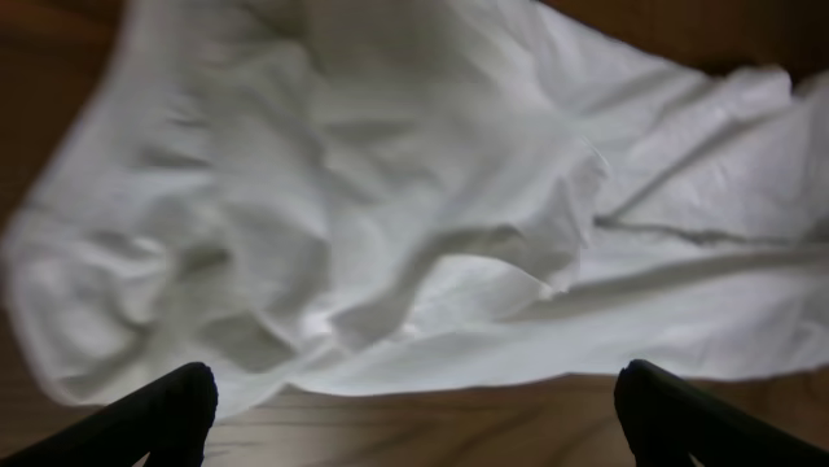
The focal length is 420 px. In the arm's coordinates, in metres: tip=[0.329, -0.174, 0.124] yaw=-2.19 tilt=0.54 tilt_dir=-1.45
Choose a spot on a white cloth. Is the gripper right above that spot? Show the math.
White cloth: at (303, 221)
Spot straight below the gripper: (322, 285)
Error right in the picture ≈ -0.007 m
Error up in the picture ≈ 0.028 m
Picture right, in the arm's axes = (cos(yaw), sin(yaw)) = (cos(-2.19), sin(-2.19)) = (-0.580, -0.814)
Picture up, in the arm's axes = (-sin(yaw), cos(yaw)) = (0.814, -0.580)
Move = error right * picture right + error up * picture up = -0.007 * (-0.580, -0.814) + 0.028 * (0.814, -0.580) = (0.027, -0.011) m
Target = tip + move = (0.329, -0.174) + (0.027, -0.011) = (0.356, -0.185) m
Length of the move = sqrt(0.027^2 + (-0.011)^2) = 0.029 m
Lined up (within 0.02 m)? 0.029 >= 0.02, so no
